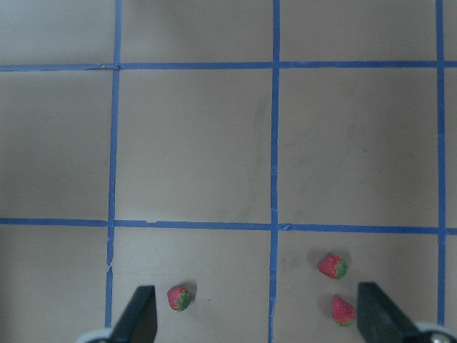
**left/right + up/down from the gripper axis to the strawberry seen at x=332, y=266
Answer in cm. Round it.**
right: 13 cm, down: 10 cm

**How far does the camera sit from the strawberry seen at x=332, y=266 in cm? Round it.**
45 cm

